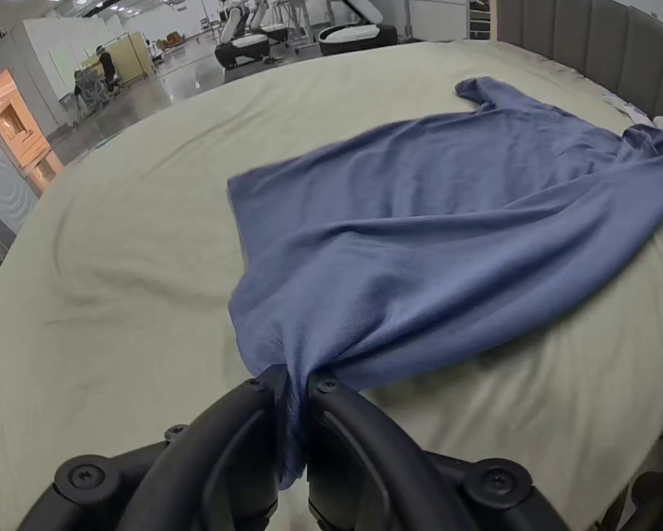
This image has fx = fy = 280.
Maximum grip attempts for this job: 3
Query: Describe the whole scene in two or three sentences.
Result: A black two-fingered gripper pinches one end of a blue piece of fabric spread over a bed with a pale green sheet. A grey padded headboard stands at the upper right. Behind the bed is a large bright room with a shiny floor, white and black equipment, and a person in dark clothing in the distance.
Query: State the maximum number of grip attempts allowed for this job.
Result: 3 attempts
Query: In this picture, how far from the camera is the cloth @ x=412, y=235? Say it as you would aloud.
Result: twenty-one centimetres
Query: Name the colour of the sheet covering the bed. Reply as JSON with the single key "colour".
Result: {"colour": "pale green"}
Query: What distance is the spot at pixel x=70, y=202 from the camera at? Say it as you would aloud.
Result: forty-four centimetres
